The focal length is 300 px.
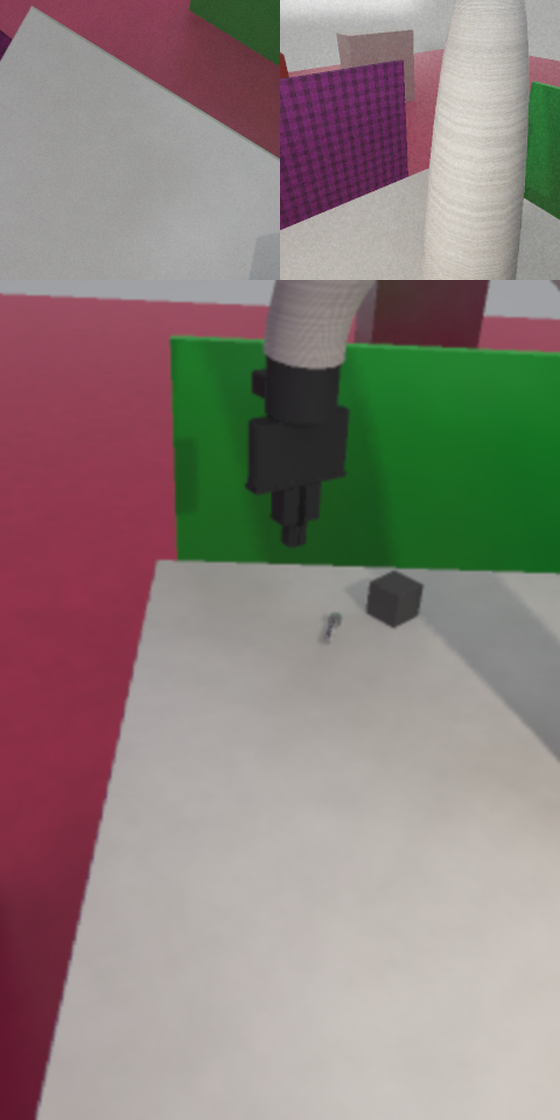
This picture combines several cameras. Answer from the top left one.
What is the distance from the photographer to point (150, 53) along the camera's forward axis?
87.7 centimetres

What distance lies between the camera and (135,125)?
21.9 cm

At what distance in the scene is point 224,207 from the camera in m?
0.211

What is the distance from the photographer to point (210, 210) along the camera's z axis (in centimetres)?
21.2

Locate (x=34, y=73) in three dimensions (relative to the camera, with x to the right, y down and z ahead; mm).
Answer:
(-76, -47, 226)

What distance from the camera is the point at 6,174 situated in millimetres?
223

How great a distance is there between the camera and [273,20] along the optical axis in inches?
27.12

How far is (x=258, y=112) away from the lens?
0.847 m

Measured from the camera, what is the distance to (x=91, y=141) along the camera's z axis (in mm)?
221

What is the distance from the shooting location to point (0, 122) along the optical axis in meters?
0.226

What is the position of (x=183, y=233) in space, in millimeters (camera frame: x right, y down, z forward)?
(33, 69, 212)

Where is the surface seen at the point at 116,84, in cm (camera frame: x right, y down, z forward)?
(-1.6, -3.9, 22.2)
